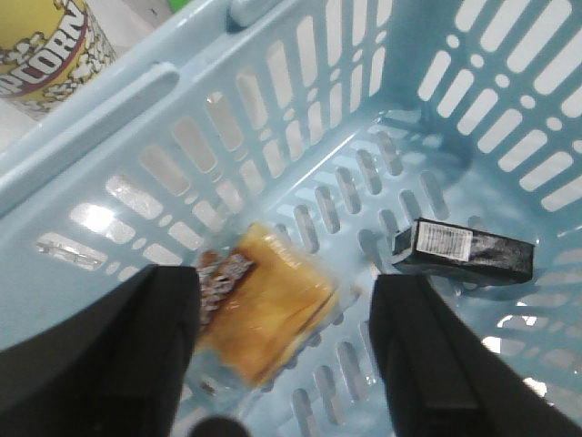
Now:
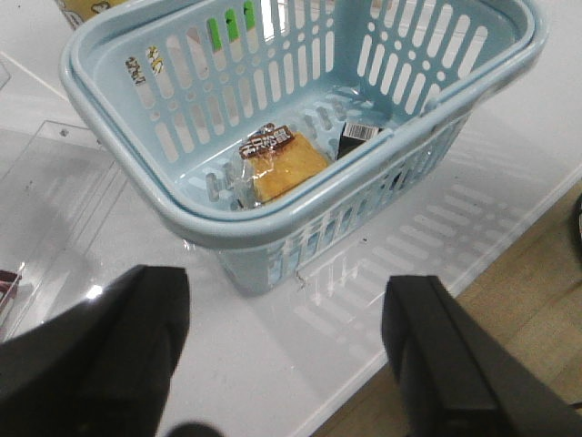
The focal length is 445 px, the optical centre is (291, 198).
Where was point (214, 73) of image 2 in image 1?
[198, 176]
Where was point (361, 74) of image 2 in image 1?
[425, 98]
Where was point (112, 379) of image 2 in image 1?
on the gripper
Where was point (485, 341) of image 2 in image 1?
on the gripper
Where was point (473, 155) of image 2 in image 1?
out of view
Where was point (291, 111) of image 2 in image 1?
[318, 162]
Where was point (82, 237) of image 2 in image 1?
hidden
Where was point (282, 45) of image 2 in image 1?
[305, 96]
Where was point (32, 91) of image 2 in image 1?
out of view
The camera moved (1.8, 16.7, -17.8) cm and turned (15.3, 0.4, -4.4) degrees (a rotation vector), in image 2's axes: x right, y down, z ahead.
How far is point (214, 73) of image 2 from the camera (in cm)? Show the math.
Match in image 1: (198, 176)
Lens distortion: small
With the camera's turn undone = (198, 176) rotated by (-15.3, -0.4, 4.4) degrees = (190, 289)
Shift in y = 289 - 73 = 216 px
Pixels from centre = 289 - 198 = 91 px
Depth = (focal length * move down - pixels from centre * move ahead) / shift = (445 * 16.7 - 91 * (-17.8)) / 216 = (7431.5 - (-1619.8)) / 216 = 9051.3 / 216 = 41.9 cm
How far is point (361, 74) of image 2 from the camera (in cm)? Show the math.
Match in image 1: (425, 98)
Lens distortion: small
With the camera's turn undone = (425, 98) rotated by (-15.3, -0.4, 4.4) degrees = (422, 229)
Shift in y = 229 - 74 = 155 px
Pixels from centre = 229 - 198 = 31 px
Depth = (focal length * move down - pixels from centre * move ahead) / shift = (445 * 16.7 - 31 * (-17.8)) / 155 = (7431.5 - (-551.8)) / 155 = 7983.3 / 155 = 51.5 cm
